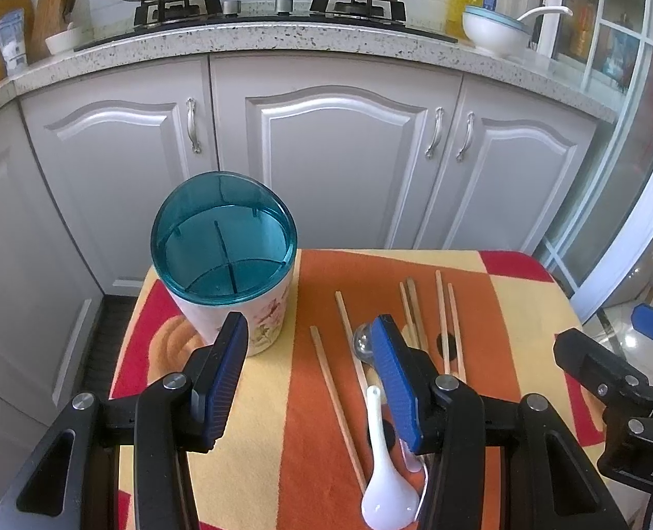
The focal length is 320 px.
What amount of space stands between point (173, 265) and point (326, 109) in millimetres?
393

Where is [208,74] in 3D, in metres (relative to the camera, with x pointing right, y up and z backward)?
(-0.190, 0.311, -0.429)

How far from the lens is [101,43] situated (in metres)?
0.377

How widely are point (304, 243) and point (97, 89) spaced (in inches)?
21.73

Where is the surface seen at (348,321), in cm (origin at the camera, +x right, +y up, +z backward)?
(2.4, -6.1, -33.9)

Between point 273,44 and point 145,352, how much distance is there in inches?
17.65

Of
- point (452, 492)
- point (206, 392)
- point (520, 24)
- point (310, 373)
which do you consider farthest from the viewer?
point (520, 24)

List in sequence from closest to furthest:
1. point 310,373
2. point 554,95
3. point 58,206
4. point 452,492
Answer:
1. point 452,492
2. point 310,373
3. point 554,95
4. point 58,206

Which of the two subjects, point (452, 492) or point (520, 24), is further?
point (520, 24)

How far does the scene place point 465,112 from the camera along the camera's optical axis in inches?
20.26

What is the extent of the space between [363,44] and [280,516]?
0.584 meters

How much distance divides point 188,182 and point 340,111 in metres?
0.347

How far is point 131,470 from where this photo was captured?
204 mm

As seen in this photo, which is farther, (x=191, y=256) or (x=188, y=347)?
(x=188, y=347)

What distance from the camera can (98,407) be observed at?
2.44 inches

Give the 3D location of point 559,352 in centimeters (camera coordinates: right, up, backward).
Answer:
(10.7, -4.1, -11.4)

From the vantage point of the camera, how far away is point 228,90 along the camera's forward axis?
0.453 meters

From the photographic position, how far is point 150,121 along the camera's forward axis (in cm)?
46.6

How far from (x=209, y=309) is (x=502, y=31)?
2.104 feet

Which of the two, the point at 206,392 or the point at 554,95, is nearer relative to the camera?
the point at 206,392

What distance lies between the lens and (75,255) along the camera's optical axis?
0.662 m

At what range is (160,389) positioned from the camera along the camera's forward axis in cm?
7.2

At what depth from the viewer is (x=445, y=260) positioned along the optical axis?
1.378 feet
